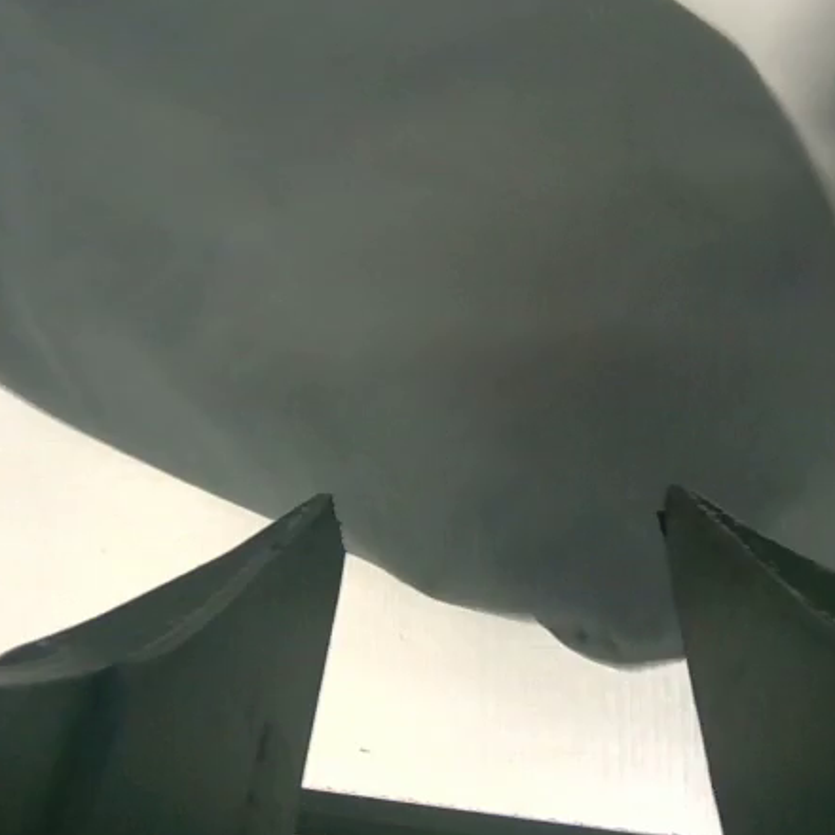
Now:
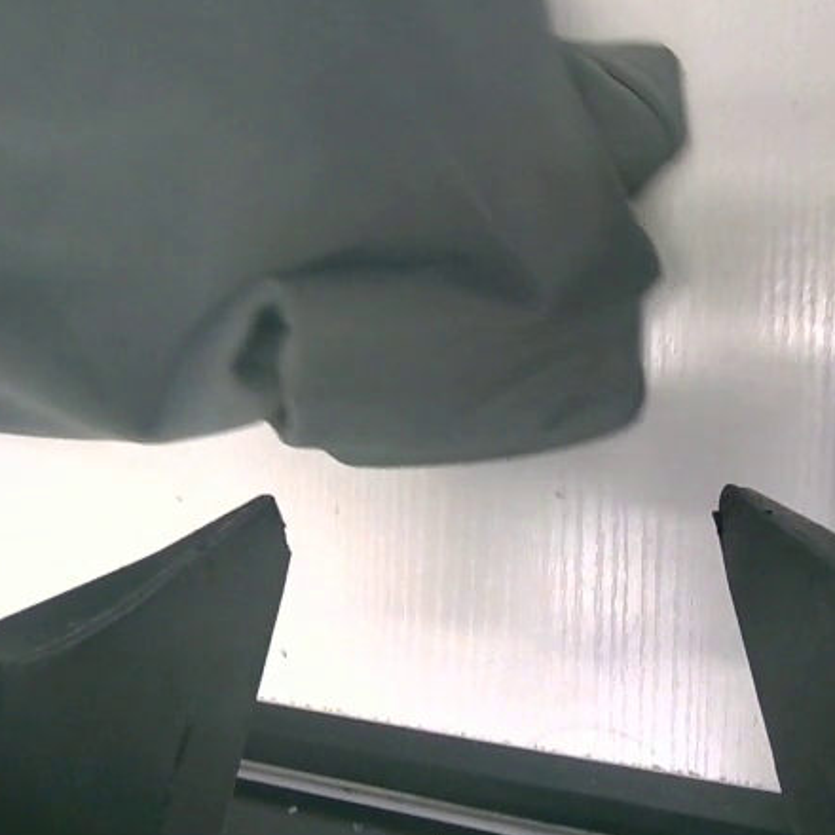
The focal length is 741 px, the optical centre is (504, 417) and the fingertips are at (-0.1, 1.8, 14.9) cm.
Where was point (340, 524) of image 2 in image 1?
[405, 647]
